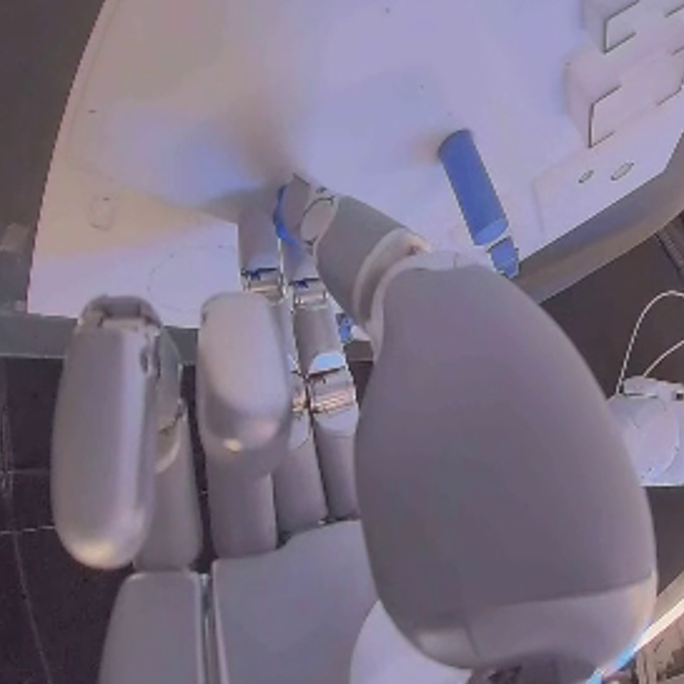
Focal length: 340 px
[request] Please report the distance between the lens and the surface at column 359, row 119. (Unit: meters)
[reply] About 0.116 meters from the camera.
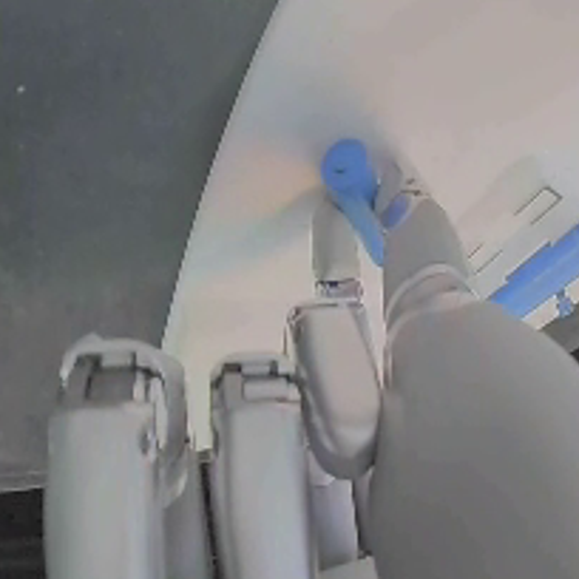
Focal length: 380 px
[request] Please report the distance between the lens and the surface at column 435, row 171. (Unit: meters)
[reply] About 0.128 meters from the camera.
